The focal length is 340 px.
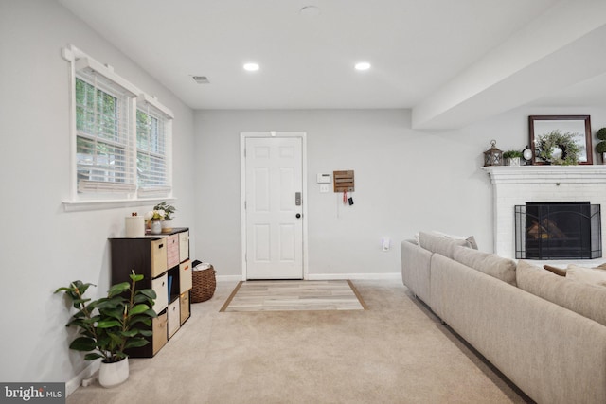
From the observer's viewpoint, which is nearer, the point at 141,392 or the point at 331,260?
the point at 141,392

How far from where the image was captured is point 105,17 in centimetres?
234

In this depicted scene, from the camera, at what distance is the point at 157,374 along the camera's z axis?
2377 millimetres

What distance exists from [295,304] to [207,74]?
8.63 feet

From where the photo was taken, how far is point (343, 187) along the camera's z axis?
4.91 meters

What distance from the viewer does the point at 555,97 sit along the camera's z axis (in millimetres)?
4516

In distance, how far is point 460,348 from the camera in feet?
8.86

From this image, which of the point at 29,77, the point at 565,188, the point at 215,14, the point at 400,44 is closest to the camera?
the point at 29,77

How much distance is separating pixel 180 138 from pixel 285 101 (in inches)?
56.1

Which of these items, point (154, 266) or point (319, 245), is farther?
point (319, 245)

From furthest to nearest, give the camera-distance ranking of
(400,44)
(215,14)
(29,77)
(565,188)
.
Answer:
(565,188)
(400,44)
(215,14)
(29,77)

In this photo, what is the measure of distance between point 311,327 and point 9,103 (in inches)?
106

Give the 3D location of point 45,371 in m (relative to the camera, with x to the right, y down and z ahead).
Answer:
(-1.47, 0.97, 1.96)

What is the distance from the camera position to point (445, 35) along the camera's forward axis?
264 centimetres

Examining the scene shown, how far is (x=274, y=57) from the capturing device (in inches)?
120

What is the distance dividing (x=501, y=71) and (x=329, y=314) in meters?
2.70

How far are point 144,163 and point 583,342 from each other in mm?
3471

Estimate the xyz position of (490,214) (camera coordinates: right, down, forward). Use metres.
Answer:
(2.73, 0.18, 5.00)

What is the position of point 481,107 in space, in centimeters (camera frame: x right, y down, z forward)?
(192, -102, 368)

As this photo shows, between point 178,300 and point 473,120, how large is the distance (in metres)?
4.03

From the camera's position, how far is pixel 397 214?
4957mm

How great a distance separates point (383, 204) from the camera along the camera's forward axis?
4.95 meters

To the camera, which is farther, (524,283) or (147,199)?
(147,199)
